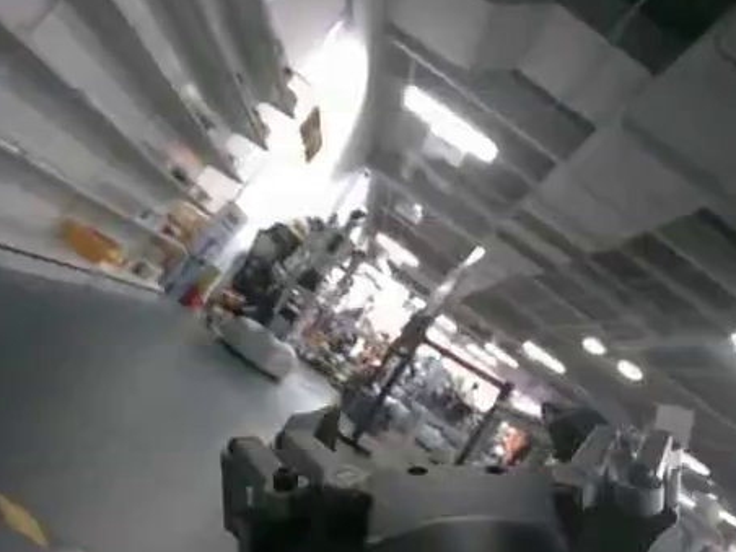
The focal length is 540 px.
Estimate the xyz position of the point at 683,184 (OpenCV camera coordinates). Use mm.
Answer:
(2490, -723, 4040)

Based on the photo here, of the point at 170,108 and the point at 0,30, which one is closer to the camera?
the point at 0,30

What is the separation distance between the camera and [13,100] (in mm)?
2235

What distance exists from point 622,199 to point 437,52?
2.41m

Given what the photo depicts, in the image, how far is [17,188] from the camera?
2.51 m

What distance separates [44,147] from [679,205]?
437.3 cm

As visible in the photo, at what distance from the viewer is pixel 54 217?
9.293ft

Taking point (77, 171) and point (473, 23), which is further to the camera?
point (473, 23)

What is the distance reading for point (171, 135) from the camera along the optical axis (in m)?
3.45

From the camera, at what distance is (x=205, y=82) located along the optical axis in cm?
333.6

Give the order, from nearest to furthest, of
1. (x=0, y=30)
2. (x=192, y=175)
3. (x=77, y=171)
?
(x=0, y=30) → (x=77, y=171) → (x=192, y=175)

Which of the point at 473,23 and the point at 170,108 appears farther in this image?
the point at 473,23

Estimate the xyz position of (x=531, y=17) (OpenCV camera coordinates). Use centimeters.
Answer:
(139.2, -219.6, 450.0)

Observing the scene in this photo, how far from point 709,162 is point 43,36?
395.8 cm

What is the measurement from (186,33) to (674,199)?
3.77m

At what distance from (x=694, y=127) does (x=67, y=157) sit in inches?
148.48

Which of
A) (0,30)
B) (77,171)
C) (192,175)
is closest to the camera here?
(0,30)

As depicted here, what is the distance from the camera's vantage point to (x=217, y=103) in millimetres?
3605

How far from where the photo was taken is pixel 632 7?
407.7 centimetres

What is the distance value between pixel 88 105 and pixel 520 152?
16.007 feet

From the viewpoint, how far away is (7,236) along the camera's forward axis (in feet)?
7.58

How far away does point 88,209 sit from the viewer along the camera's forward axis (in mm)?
3109

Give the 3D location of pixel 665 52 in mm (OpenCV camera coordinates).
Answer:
(2321, -1745, 4024)
